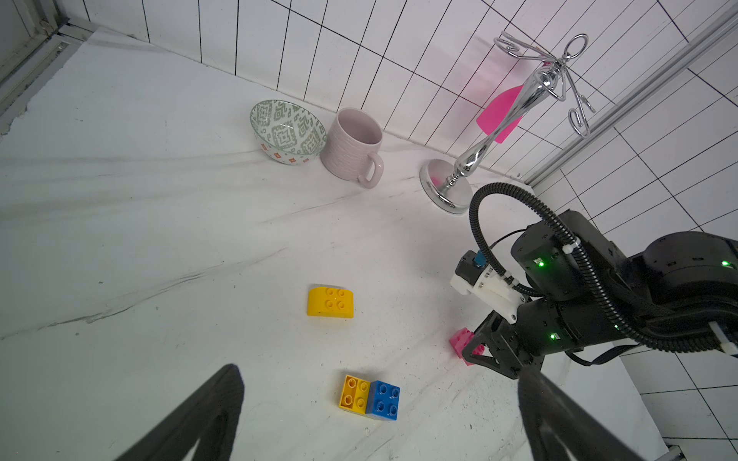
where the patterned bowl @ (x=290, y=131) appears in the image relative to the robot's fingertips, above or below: above
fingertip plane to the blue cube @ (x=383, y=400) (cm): 12.1
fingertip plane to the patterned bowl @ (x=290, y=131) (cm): 40.8
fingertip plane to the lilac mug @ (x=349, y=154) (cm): 39.0
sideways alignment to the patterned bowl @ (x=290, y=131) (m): 0.156 left
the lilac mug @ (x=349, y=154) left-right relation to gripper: left
